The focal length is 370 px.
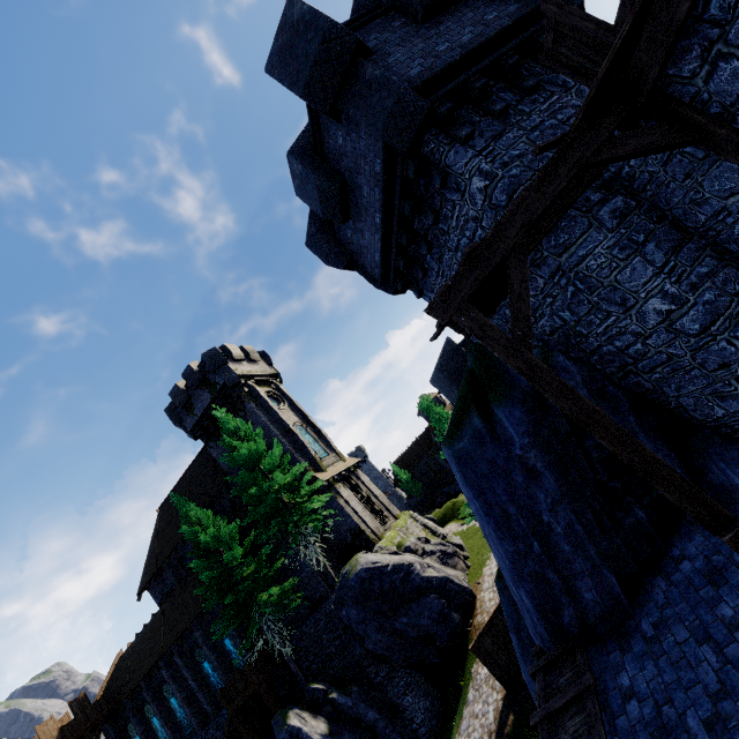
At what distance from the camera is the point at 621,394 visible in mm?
7125

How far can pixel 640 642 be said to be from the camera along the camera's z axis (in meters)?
4.95

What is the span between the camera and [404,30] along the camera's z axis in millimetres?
7504

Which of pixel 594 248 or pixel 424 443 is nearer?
pixel 594 248

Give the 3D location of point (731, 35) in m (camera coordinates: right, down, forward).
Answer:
(3.29, -3.04, 3.36)

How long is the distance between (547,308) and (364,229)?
5252mm

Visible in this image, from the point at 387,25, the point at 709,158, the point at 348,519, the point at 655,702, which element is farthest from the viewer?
the point at 348,519

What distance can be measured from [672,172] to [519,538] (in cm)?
612

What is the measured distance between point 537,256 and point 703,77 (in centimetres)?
327

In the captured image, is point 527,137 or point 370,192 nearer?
point 527,137

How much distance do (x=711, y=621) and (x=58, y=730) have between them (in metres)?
41.7

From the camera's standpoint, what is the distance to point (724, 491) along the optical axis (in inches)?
244

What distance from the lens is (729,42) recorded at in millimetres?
3416

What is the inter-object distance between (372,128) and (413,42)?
2079mm

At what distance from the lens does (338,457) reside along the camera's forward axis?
103ft

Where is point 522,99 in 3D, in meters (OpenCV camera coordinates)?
(3.06, -5.39, 7.38)

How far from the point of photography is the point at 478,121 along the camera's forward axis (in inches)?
282

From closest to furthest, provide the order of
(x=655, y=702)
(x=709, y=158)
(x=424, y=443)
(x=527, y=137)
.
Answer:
(x=655, y=702)
(x=709, y=158)
(x=527, y=137)
(x=424, y=443)

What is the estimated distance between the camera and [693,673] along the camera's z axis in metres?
4.07

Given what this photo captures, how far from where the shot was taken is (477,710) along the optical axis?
1586cm

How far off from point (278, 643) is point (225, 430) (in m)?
12.6

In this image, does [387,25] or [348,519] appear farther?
[348,519]

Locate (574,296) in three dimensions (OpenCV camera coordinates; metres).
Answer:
(3.85, -1.38, 6.95)
